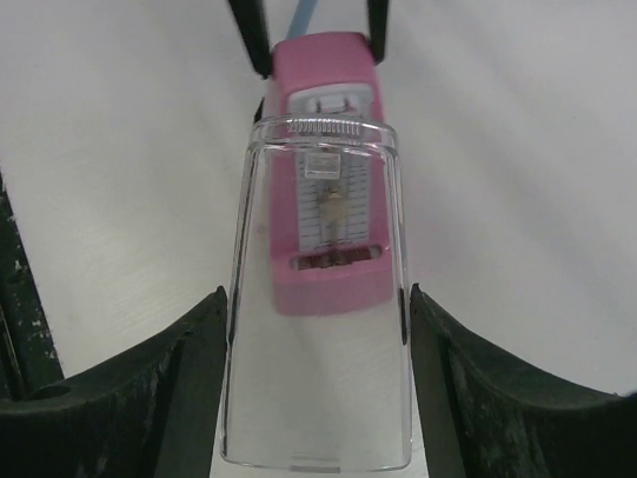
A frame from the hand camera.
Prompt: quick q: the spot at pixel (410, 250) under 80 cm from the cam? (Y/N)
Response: Y.

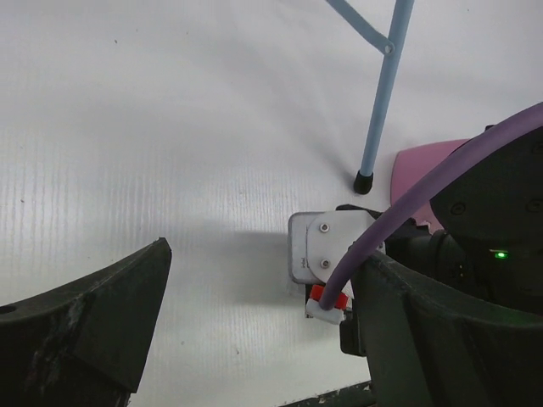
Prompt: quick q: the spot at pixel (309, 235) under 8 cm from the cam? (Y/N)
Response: N.

